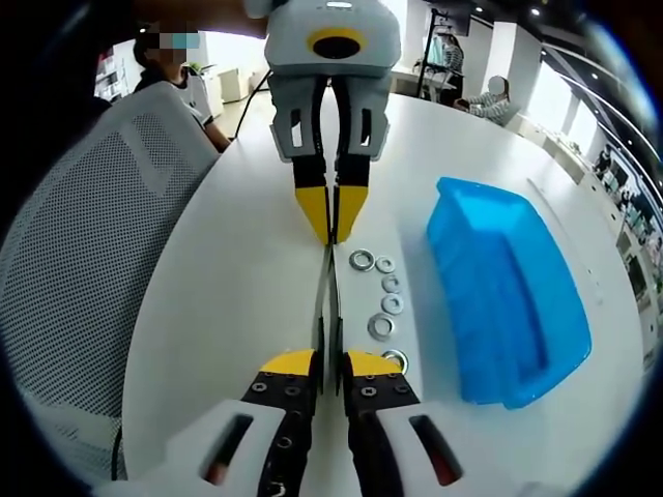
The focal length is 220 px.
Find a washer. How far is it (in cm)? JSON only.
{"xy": [363, 261], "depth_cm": 16.5}
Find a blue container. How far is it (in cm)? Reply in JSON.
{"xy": [498, 341], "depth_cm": 8.1}
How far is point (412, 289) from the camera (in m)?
0.151
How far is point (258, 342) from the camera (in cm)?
12.4
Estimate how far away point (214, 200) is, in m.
0.204
